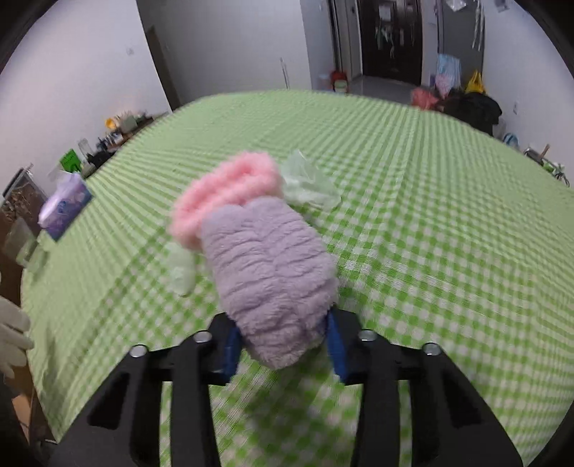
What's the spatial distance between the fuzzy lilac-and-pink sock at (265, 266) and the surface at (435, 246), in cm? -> 13.8
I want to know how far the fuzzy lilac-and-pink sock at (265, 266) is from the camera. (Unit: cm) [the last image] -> 9.2
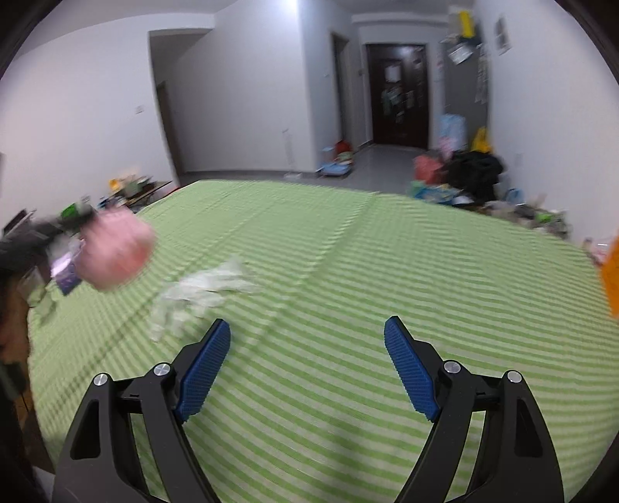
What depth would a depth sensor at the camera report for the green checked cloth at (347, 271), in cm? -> 30.7
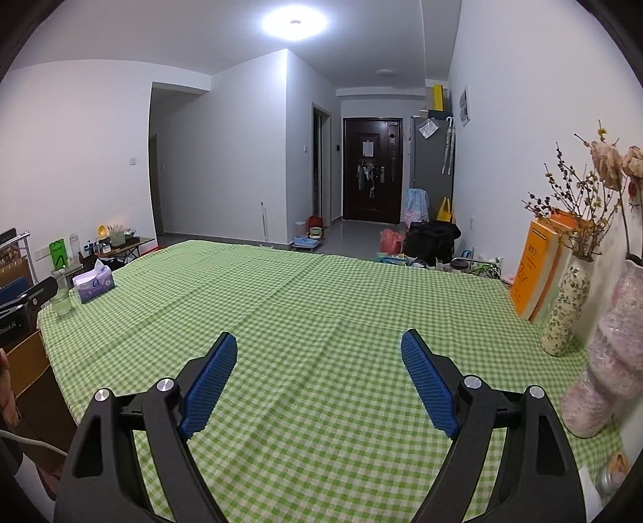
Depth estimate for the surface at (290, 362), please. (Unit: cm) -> 35.9
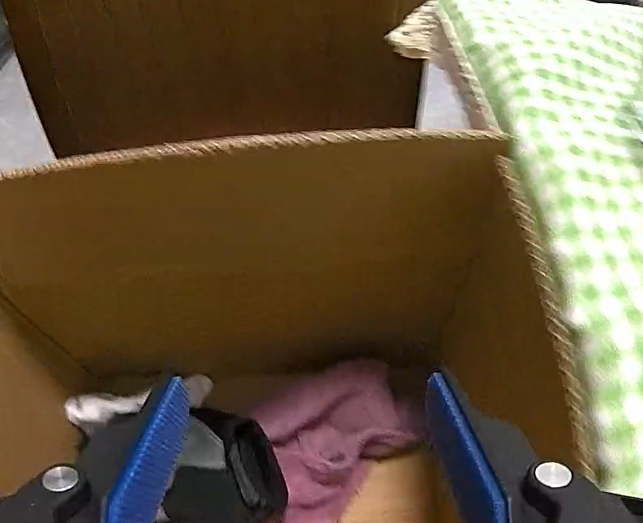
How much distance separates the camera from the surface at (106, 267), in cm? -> 26.8
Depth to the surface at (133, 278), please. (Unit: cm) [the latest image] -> 27.9
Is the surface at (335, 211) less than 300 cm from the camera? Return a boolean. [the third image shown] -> False
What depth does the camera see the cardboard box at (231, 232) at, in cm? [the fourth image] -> 25.0
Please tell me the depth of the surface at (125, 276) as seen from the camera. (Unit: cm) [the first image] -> 17.4
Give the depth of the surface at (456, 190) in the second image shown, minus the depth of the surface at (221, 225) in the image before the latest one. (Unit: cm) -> -205.3
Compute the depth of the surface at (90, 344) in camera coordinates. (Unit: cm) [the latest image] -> 34.9
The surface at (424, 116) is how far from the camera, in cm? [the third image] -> 248.7
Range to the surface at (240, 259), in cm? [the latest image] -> 26.8
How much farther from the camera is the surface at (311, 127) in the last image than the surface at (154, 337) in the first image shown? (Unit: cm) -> 33.1
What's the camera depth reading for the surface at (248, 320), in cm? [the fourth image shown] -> 32.7
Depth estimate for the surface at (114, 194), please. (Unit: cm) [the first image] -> 28.7
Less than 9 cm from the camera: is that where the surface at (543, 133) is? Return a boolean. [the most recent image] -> False
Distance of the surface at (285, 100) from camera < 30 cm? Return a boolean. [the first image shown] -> False
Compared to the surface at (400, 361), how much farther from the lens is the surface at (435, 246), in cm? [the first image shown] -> 8.3
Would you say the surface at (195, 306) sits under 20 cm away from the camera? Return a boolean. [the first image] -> True
